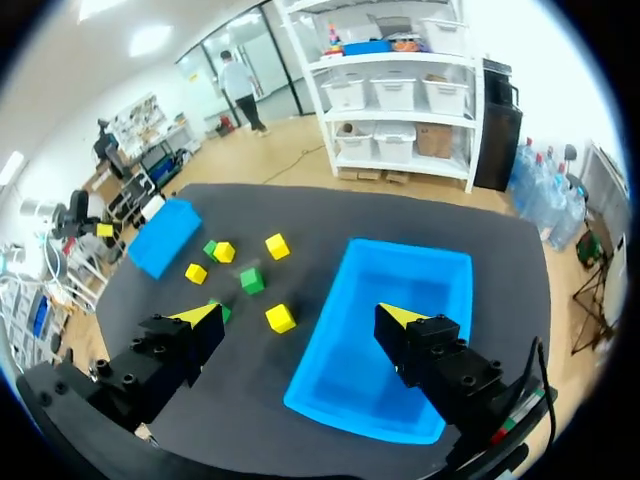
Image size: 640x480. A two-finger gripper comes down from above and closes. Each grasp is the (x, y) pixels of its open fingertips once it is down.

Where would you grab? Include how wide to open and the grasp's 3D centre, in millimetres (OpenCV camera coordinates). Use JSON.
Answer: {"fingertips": [[267, 255], [291, 242]], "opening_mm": 52, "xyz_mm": [-53, 30, 399]}

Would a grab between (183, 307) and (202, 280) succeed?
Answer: No

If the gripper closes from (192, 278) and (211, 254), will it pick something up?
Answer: No

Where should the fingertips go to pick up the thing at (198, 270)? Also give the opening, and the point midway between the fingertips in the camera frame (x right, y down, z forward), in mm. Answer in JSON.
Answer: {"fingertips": [[201, 264], [201, 287]], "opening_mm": 66, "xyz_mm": [-232, 92, 414]}

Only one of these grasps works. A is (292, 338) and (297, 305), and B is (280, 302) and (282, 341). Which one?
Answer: B

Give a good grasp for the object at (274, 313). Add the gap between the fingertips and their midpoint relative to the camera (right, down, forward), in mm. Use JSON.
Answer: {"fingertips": [[269, 328], [298, 312]], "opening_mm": 52, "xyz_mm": [-36, 132, 299]}

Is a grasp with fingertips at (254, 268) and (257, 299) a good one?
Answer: Yes

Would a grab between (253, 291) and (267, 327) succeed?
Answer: No

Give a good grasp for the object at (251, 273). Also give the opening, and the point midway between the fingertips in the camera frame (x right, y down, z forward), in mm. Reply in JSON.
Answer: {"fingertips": [[255, 266], [268, 296]], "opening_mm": 75, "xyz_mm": [-82, 83, 362]}

